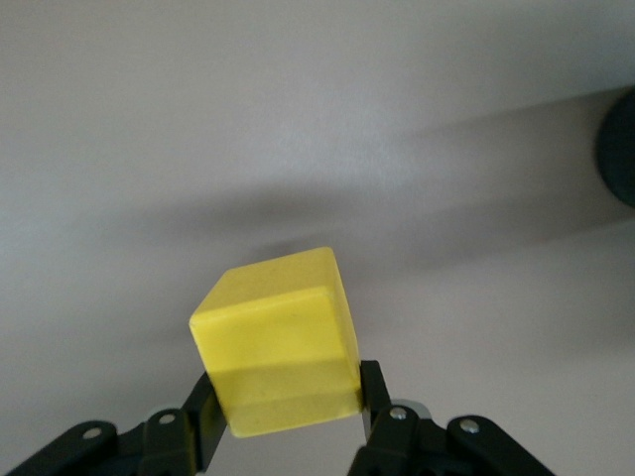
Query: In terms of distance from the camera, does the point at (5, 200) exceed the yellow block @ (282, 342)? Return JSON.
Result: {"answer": true}
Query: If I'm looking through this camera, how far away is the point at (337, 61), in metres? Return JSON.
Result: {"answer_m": 0.272}
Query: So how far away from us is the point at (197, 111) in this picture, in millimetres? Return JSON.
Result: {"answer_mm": 275}
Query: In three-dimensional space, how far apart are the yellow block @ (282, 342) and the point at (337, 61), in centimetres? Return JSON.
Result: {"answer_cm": 21.6}
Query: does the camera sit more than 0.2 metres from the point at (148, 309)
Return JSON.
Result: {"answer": true}
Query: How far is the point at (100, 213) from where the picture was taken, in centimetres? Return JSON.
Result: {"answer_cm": 28.3}
